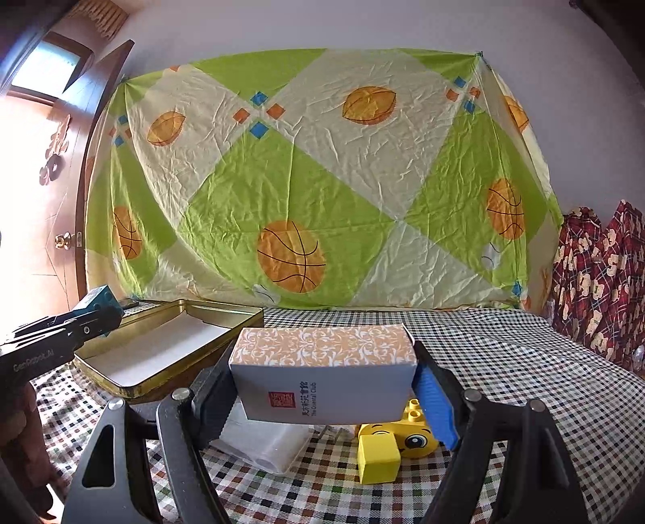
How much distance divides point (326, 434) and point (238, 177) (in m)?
0.538

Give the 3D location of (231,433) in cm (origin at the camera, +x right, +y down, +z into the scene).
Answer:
(-7.3, 12.1, 15.4)

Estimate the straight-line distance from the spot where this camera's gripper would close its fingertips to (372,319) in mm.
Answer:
397

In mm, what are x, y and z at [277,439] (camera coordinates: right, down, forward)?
(-35, 121, 154)

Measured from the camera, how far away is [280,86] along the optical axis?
0.486 m

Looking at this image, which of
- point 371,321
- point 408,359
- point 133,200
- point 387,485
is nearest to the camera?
point 408,359

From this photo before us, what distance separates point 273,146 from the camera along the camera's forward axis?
1.666 ft

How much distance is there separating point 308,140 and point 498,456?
62.1cm

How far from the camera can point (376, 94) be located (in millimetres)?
483

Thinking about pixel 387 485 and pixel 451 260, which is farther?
pixel 451 260

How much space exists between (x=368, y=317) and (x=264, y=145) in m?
0.457

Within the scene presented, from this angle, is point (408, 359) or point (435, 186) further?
point (435, 186)

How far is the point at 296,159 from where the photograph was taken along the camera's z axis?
510 mm

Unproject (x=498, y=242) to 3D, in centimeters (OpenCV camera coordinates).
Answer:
(42.9, -8.7, 50.3)

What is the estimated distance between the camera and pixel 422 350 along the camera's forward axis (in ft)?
0.319

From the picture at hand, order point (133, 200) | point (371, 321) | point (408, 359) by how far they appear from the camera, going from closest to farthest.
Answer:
1. point (408, 359)
2. point (371, 321)
3. point (133, 200)

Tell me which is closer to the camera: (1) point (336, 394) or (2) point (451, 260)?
(1) point (336, 394)

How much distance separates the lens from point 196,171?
517mm

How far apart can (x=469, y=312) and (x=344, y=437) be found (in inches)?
17.89

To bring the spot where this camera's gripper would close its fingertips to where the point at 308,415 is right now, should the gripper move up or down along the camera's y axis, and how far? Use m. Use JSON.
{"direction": "down", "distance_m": 0.025}

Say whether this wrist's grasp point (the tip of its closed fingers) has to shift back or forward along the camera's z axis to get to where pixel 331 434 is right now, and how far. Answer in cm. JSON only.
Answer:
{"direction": "forward", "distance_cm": 5.0}

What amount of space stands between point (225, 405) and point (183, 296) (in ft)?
2.015

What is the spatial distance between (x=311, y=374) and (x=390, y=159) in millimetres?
536

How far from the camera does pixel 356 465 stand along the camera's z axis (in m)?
0.145

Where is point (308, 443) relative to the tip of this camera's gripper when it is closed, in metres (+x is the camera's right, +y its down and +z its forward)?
(-0.015, 0.100, 0.042)

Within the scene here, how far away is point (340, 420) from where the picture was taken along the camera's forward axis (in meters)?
0.100

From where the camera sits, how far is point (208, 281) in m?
0.583
